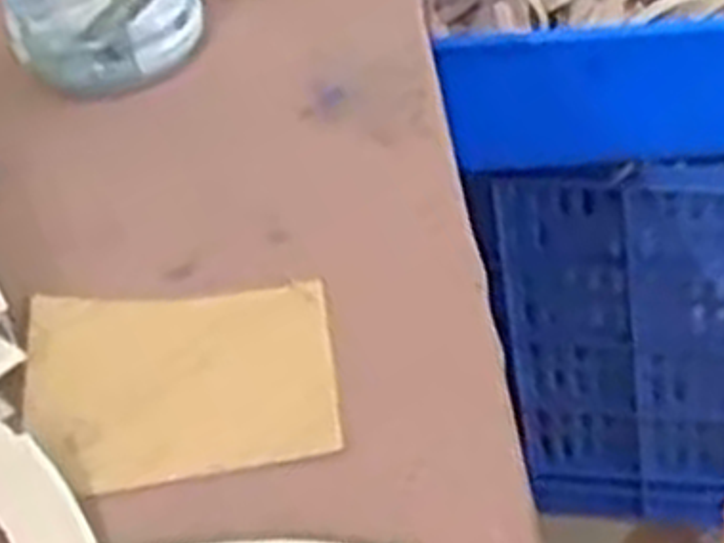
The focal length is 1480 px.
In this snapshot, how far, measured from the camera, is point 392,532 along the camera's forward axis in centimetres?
40.5

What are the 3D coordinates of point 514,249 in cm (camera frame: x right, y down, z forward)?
(11.4, -1.6, 110.1)

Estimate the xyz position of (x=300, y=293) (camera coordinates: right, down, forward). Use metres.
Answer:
(-0.018, 0.007, 0.481)

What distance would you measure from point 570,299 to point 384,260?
0.652m

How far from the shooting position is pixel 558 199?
1.054 meters

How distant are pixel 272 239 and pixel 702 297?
0.646 metres

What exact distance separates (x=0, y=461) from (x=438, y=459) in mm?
117

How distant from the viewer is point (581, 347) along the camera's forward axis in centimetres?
115.6

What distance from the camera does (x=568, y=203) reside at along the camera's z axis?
1055mm

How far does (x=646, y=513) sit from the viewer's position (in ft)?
4.035

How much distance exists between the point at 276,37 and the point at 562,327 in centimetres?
58.6

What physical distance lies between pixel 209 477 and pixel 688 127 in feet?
2.029

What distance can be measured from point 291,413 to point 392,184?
10.7cm

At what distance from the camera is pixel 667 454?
3.921 ft

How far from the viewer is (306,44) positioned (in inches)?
23.73

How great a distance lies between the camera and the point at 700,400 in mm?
1156

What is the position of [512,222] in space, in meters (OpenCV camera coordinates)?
(0.111, -0.036, 1.083)

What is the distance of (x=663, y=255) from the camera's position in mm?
1071
